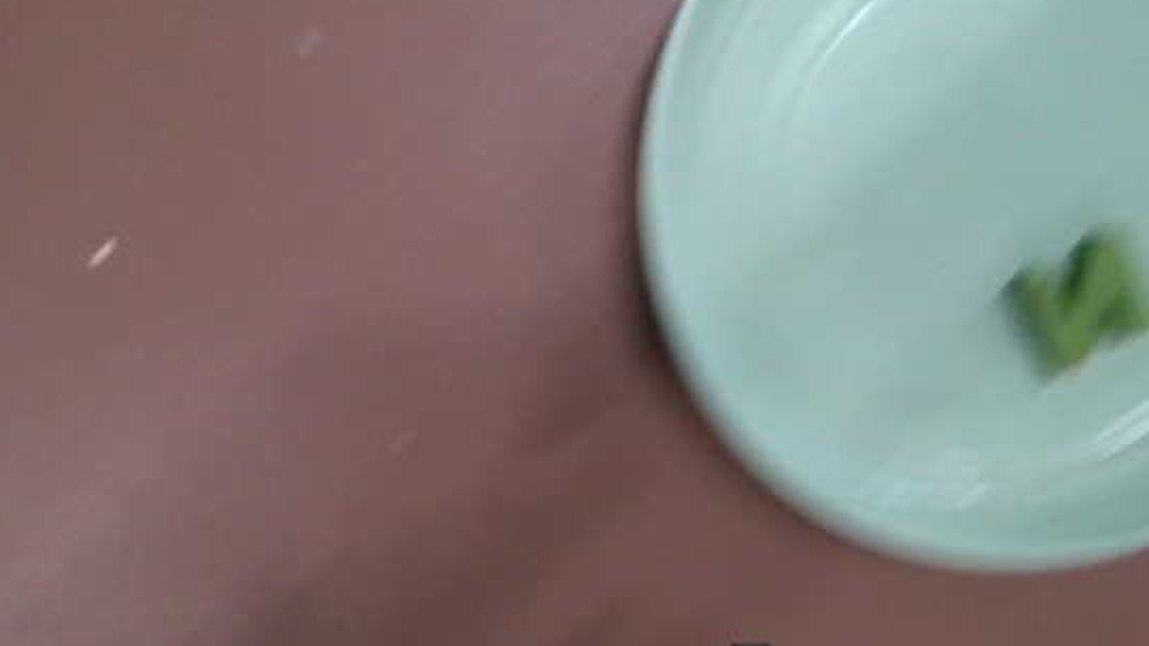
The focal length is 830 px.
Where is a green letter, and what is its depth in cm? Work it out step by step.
Location: (1084, 300)
Opposite edges: (1029, 326), (1137, 272)
Size in the image = sqrt((1137 - 1029)**2 + (326 - 272)**2) = 121 px
Physical size ~ 3.2 cm
Depth = focal length * physical size / size in the image = 830 * 3.2 / 121 = 22.0 cm
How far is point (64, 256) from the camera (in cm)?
22.6
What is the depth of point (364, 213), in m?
0.22
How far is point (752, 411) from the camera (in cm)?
21.1
